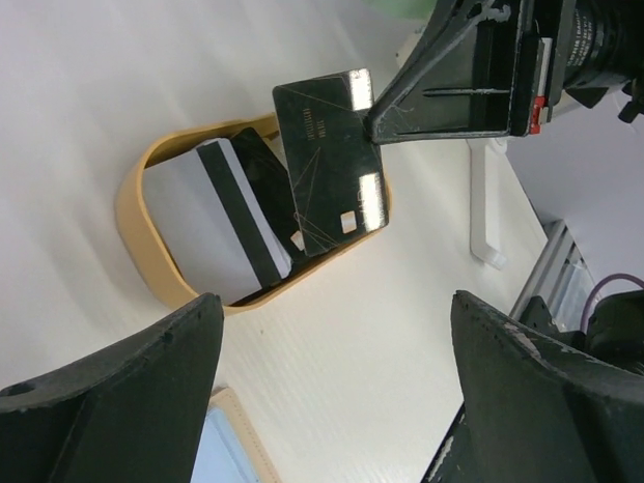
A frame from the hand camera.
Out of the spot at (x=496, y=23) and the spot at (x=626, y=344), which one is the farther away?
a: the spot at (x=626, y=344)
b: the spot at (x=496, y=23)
a
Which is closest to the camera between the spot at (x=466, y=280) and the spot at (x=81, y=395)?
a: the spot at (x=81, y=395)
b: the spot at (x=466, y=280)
a
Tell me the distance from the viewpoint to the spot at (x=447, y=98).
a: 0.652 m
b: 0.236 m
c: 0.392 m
b
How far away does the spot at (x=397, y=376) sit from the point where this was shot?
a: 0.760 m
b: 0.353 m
b
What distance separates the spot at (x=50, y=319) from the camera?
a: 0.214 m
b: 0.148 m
a
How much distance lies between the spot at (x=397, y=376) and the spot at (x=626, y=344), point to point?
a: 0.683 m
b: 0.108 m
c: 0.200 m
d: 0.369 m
c
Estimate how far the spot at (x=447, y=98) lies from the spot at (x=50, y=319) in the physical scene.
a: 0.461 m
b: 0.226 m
b
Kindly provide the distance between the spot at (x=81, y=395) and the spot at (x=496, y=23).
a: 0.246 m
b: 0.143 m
a
